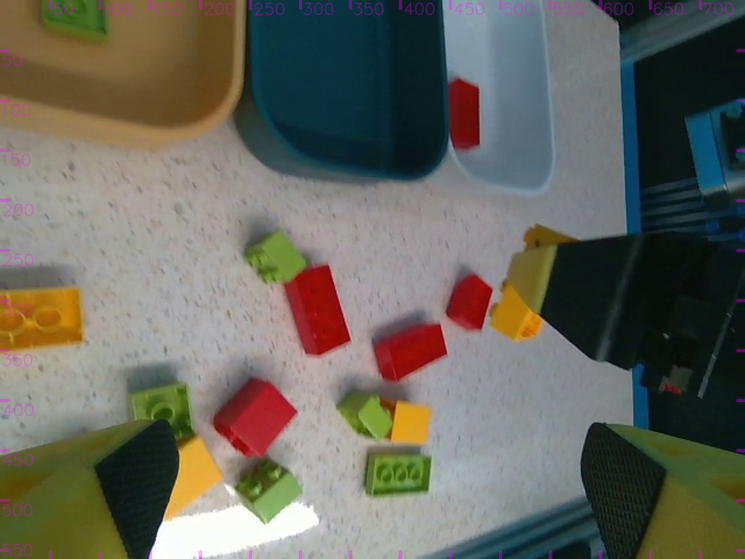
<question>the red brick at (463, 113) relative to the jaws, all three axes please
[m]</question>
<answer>right by 0.082 metres, then up by 0.015 metres, then forward by 0.409 metres</answer>
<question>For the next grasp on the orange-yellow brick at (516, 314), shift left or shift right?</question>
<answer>right</answer>
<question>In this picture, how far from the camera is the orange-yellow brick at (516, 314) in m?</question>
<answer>about 0.249 metres</answer>
